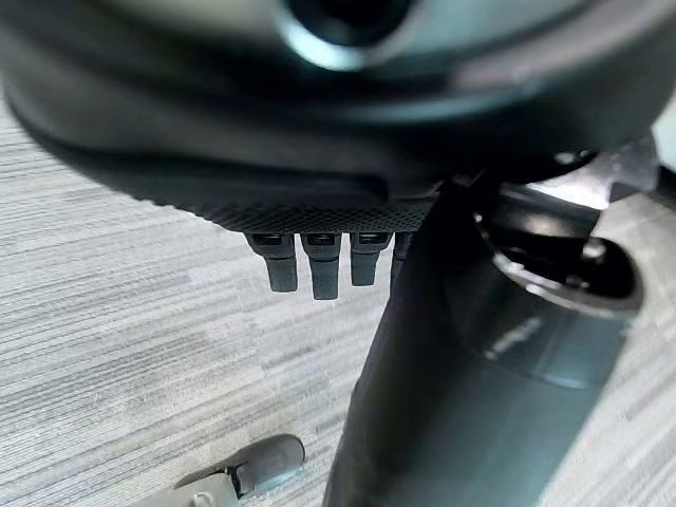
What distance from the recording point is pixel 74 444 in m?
0.47

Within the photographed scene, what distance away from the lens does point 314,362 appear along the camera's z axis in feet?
1.96

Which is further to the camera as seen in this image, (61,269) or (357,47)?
(61,269)

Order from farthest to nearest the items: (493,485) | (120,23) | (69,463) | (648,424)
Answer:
(648,424) > (69,463) > (493,485) > (120,23)

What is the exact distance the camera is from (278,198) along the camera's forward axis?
6.6cm

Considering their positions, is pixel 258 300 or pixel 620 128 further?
pixel 258 300

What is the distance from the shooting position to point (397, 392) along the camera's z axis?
7.0 centimetres

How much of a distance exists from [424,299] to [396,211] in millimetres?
24

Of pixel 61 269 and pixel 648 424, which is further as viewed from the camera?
pixel 648 424

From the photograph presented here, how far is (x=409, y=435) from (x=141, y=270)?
0.61m

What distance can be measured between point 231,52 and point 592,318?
6.3 cm

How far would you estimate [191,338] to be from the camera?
1.785 feet

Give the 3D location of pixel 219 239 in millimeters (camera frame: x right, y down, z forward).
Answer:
(-250, -49, 597)

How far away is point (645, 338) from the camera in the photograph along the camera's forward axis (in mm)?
1002

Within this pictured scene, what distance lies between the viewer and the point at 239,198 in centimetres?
6.4

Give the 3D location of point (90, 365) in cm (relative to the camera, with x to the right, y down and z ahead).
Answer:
(-40.8, 15.6, 49.5)

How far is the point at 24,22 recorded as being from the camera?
0.118 ft

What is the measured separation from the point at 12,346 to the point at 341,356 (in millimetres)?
513

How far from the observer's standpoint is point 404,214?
7.9cm

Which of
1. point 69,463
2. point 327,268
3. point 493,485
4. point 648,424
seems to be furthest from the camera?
point 648,424

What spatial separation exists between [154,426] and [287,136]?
607mm

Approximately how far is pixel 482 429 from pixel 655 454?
4.168 feet

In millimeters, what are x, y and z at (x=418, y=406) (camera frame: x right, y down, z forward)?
(14, 29, 67)
